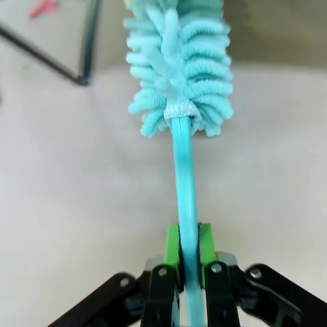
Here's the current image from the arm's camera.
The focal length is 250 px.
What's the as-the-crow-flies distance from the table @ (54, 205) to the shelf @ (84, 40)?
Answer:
17.3cm
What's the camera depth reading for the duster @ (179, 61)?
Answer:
13.5cm
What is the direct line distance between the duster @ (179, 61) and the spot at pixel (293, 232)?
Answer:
17.7cm
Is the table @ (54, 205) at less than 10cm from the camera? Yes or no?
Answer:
no
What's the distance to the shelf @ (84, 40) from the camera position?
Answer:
23.1cm
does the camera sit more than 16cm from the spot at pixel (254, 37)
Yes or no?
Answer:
yes
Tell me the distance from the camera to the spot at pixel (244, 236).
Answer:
20.7cm
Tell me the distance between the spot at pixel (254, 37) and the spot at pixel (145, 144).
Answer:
14.8cm
